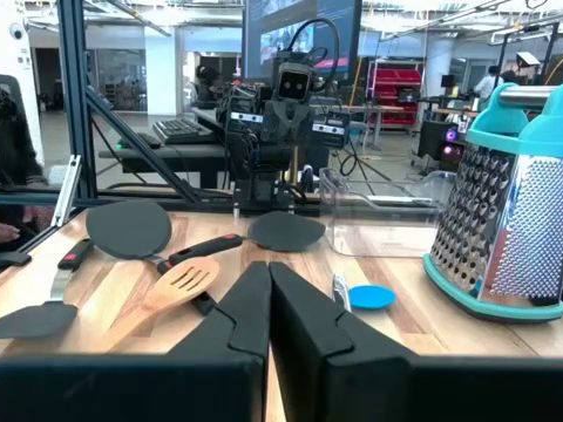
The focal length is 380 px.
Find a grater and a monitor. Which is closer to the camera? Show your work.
Grater: pixel (499, 251), depth ~ 41.0 cm
Monitor: pixel (275, 16), depth ~ 120.4 cm
Depths: 41.0 < 120.4
Closer: grater
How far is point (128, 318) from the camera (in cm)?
38.8
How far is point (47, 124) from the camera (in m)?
4.569
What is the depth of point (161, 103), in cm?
481.7
